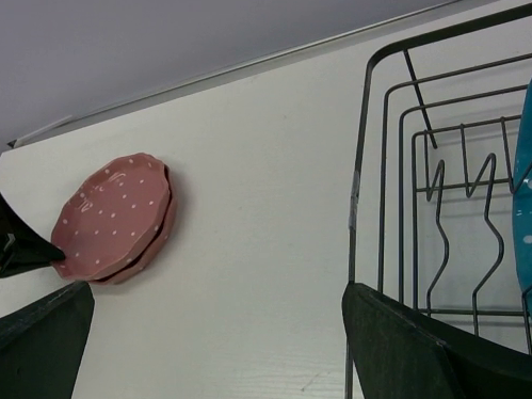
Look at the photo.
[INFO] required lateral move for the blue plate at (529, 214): right
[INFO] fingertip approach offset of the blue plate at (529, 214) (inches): 4.7
